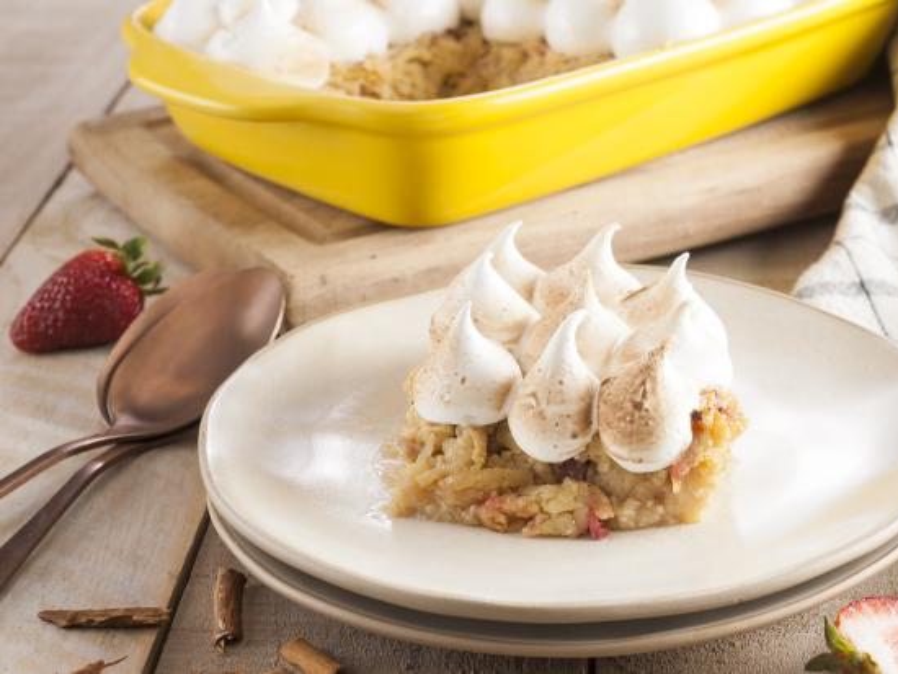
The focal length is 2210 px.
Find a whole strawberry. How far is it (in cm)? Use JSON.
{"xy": [88, 299], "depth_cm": 69.6}
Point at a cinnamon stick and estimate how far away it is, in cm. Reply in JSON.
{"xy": [106, 617], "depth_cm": 56.1}
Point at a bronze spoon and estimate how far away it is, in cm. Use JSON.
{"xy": [147, 323], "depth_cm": 66.6}
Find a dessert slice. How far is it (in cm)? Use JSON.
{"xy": [564, 403], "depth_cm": 55.2}
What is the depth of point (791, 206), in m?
0.782
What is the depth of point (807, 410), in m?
0.598
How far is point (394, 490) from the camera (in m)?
0.566
